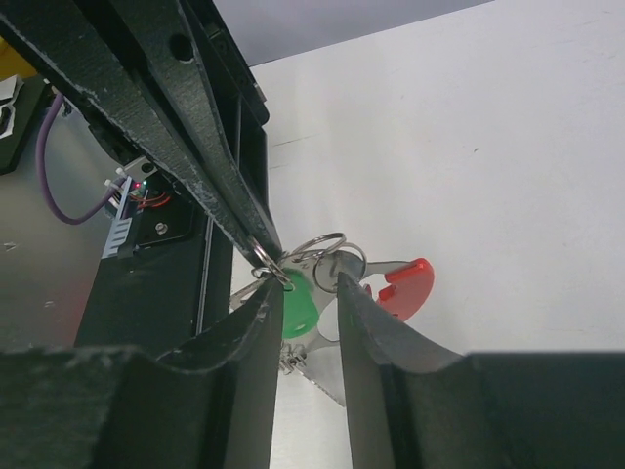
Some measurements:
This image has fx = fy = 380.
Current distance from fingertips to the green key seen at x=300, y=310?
1.7 centimeters.
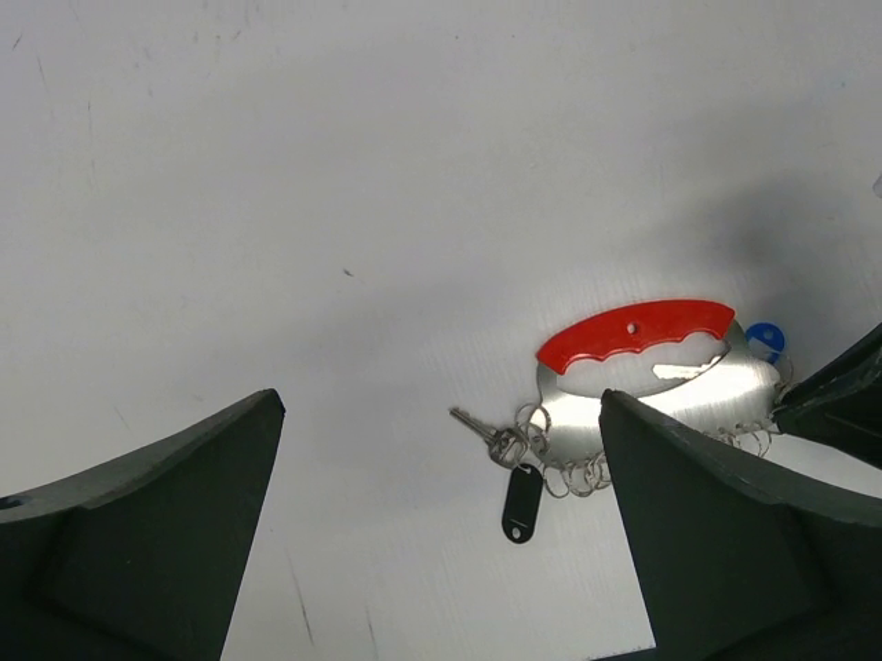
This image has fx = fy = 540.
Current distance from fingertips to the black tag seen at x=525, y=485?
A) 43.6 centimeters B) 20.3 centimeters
B)
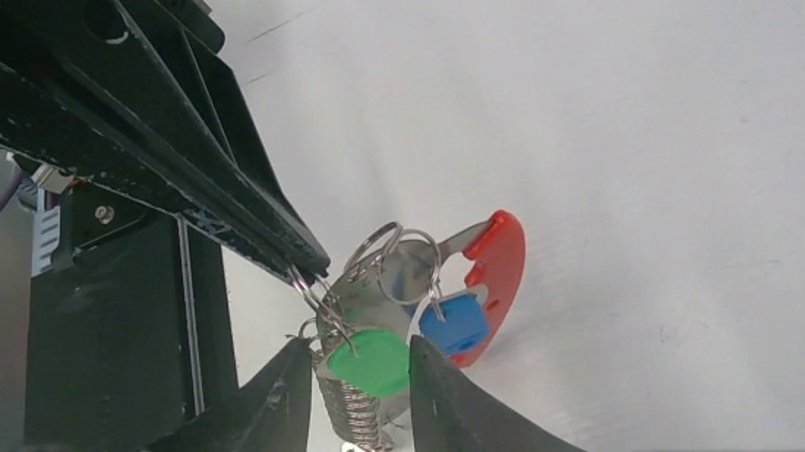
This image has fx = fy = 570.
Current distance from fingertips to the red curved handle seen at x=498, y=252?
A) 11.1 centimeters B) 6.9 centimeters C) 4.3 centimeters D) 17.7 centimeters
B)
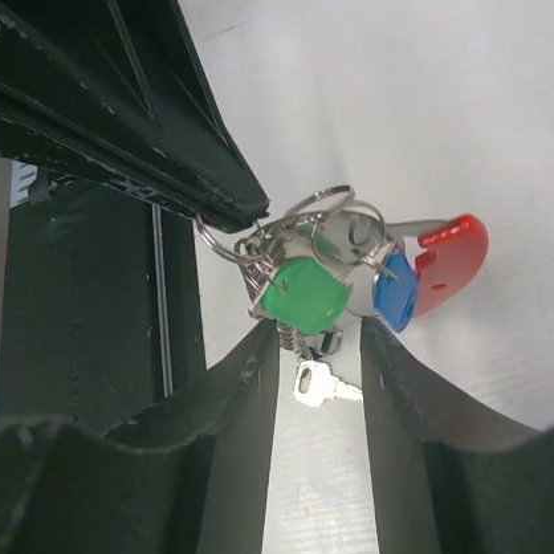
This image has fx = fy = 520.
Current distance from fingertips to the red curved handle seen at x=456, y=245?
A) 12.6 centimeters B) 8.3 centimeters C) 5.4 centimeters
C)
